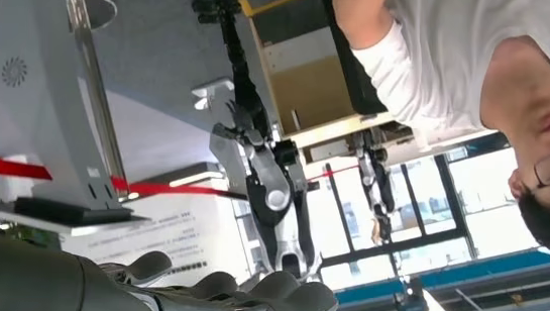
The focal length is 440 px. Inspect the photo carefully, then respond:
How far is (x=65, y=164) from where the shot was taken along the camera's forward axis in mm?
1202

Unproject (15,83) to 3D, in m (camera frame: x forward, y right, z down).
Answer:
(1.237, -0.787, -0.221)

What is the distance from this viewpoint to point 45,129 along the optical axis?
1.217 metres

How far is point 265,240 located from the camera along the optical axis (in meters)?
1.849

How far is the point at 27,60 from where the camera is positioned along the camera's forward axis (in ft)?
4.063

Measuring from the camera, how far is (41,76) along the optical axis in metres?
1.227

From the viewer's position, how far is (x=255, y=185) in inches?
74.57

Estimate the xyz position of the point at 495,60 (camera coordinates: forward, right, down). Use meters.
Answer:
(0.848, 0.392, -0.171)

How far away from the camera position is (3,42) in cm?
125.2

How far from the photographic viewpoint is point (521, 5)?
825 mm

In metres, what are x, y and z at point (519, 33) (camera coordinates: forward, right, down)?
(0.829, 0.423, -0.212)

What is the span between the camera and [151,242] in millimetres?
7448
